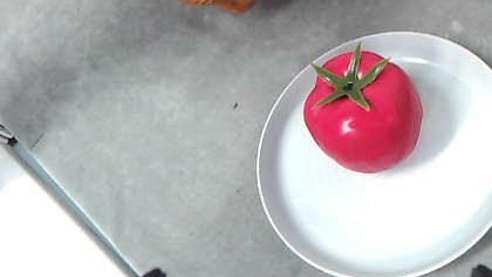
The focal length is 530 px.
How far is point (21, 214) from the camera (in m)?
0.482
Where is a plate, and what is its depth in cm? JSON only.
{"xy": [391, 225], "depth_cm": 36.1}
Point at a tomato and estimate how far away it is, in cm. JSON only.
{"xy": [362, 106], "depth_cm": 32.3}
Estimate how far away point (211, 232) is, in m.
0.410
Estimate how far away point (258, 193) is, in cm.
40.9
